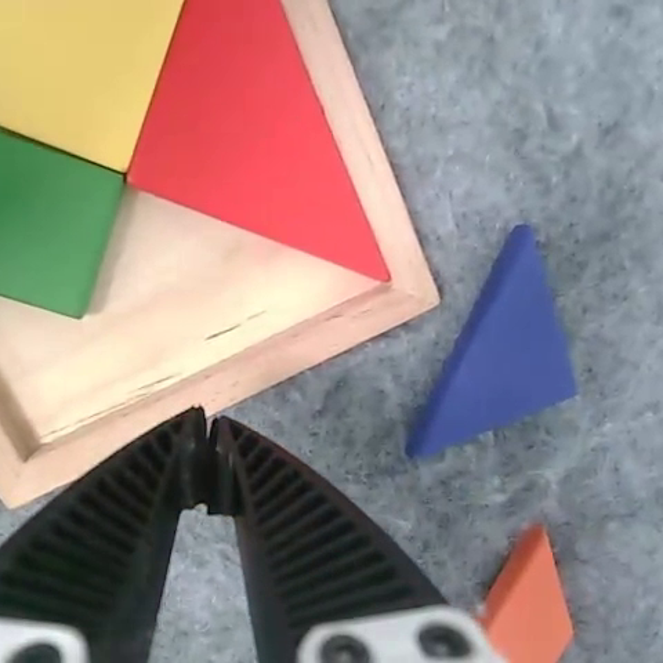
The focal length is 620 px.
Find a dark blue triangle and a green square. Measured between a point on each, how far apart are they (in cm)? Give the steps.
Dark blue triangle: pixel (508, 372), depth ~ 16.6 cm
Green square: pixel (29, 210), depth ~ 14.2 cm
Offset in the image plane ~ 12.5 cm
Depth offset = 16.6 - 14.2 = 2.4 cm
Distance = sqrt(offset in the image plane**2 + depth offset**2) = sqrt(12.5**2 + 2.4**2) = 12.7 cm
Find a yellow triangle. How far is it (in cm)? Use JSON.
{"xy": [60, 72], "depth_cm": 13.8}
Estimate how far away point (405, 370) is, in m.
0.170
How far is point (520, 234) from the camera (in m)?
0.164
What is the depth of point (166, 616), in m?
0.175
